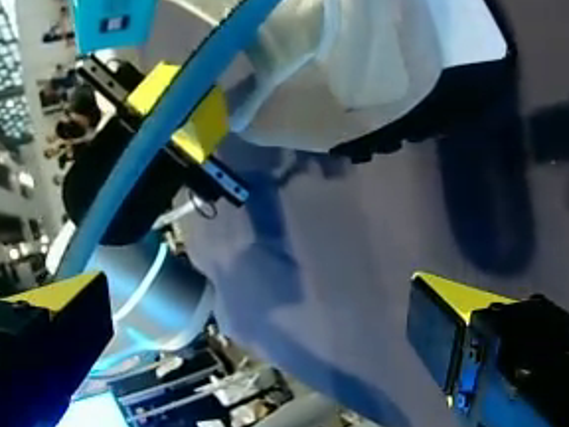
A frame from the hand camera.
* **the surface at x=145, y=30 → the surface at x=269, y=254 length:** 49 centimetres
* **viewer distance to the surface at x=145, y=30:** 69 centimetres
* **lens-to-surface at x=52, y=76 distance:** 584 centimetres
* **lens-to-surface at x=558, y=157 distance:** 16 centimetres
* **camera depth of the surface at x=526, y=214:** 19 centimetres
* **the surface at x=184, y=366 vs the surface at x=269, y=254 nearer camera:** The surface at x=269, y=254
